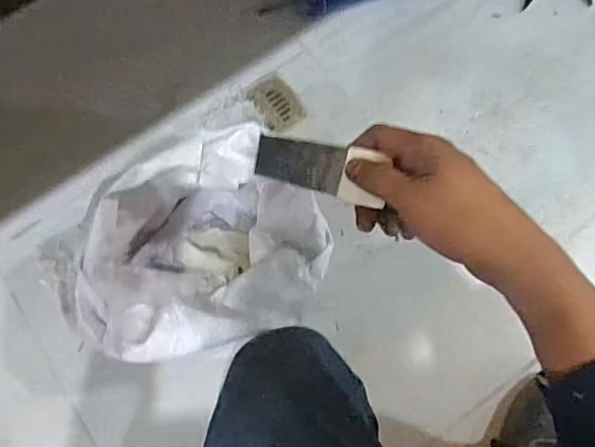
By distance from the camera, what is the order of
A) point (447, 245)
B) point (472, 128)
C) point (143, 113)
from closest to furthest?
point (447, 245) → point (472, 128) → point (143, 113)

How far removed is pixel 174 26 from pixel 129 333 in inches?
22.37

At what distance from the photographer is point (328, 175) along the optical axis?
40.9cm

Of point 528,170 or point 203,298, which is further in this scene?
point 528,170

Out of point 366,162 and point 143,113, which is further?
point 143,113

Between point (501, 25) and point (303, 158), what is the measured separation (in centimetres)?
66.2

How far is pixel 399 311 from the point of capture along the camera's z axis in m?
0.827

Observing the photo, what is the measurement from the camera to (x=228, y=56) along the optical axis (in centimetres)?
98.1

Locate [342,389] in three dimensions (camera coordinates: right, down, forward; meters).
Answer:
(0.044, 0.163, 0.559)

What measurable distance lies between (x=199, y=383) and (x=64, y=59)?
544 mm

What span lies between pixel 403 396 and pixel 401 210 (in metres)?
0.512

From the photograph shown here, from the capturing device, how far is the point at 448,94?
0.895 meters

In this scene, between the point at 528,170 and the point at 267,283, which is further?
the point at 528,170

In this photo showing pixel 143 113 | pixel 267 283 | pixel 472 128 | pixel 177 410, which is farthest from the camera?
pixel 143 113

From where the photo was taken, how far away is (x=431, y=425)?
0.781 m

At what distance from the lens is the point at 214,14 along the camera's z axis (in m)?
0.957

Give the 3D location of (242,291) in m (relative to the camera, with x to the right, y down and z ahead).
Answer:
(-0.068, 0.082, 0.695)

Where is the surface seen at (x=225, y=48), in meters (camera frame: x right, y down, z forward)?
(-0.123, -0.301, 0.977)

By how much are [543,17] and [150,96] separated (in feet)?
2.180

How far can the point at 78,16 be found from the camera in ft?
2.916

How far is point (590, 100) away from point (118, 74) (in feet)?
2.508

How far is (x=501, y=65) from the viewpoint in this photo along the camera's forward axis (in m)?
0.902

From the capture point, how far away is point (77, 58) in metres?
0.908
